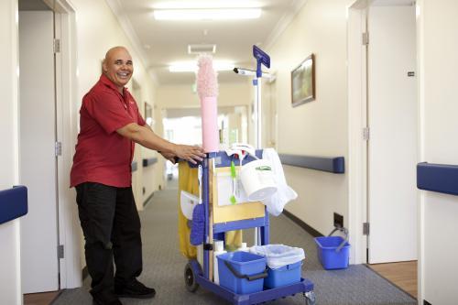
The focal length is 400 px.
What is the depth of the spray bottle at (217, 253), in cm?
243.2
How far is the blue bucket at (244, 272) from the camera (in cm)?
217.2
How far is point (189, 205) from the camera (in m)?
2.604
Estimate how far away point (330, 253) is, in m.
3.141
